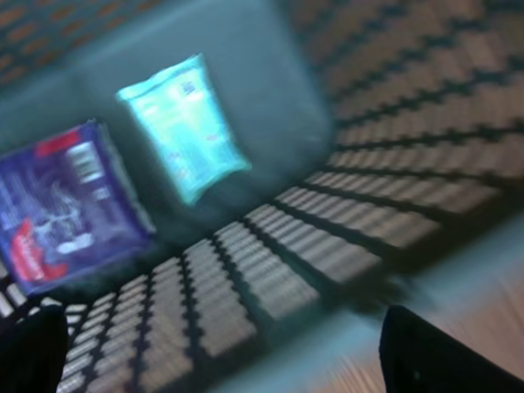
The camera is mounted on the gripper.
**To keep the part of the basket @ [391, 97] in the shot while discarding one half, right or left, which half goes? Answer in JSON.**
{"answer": "left"}

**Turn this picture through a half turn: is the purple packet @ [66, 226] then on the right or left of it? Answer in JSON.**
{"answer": "right"}

